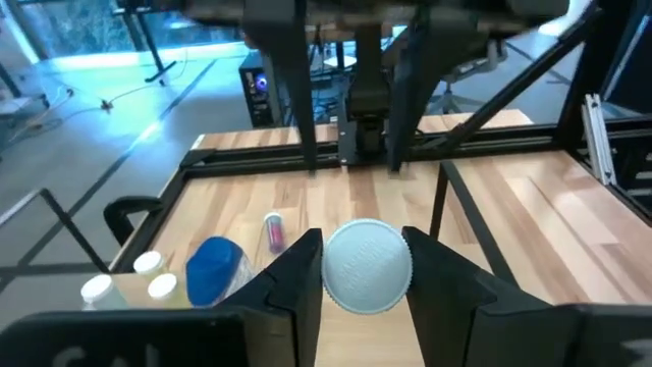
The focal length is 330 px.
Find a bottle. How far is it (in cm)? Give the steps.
Location: (368, 266)
Opposite edges: (367, 218), (367, 314)
Size in the image = 314 - 218 = 96 px
True size ≈ 2.6 cm
Depth = focal length * true size / size in the image = 330 * 2.6 / 96 = 8.9 cm
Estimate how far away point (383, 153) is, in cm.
63.1
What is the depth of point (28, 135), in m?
3.036
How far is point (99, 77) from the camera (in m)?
4.109
